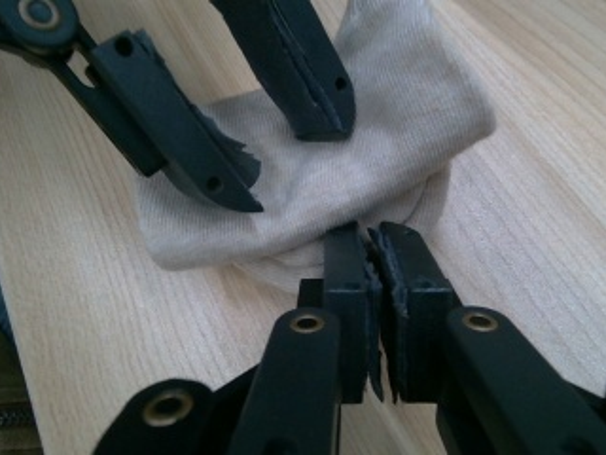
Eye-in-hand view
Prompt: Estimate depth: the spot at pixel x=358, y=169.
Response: 87mm

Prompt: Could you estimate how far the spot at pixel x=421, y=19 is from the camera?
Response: 80mm

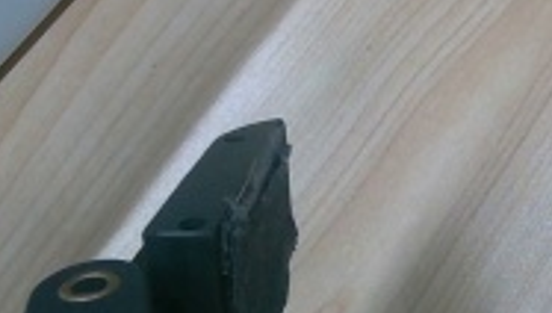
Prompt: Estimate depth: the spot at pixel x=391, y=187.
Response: 145mm

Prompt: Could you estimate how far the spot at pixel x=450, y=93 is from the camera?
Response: 151mm

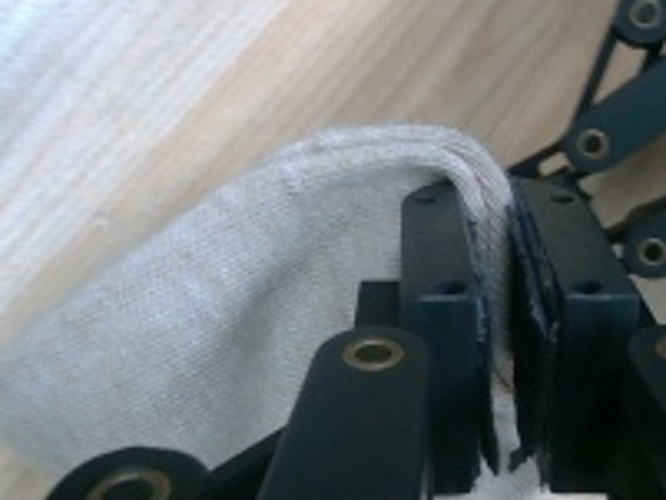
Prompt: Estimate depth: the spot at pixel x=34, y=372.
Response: 124mm

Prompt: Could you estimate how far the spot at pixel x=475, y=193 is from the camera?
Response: 116mm

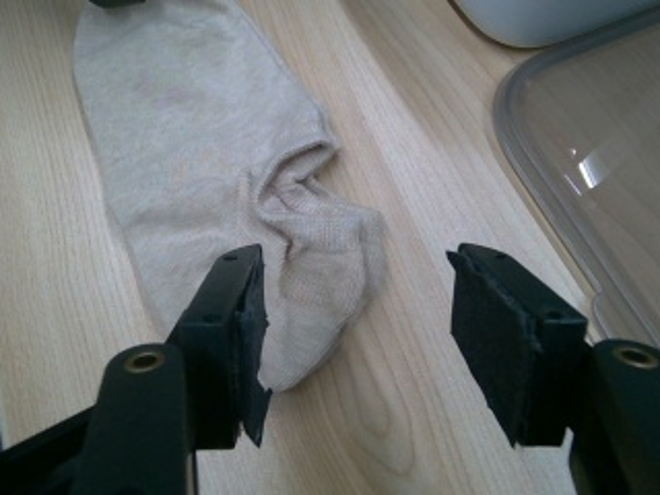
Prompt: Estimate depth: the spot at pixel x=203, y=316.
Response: 73mm

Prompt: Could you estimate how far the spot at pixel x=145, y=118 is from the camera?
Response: 185mm

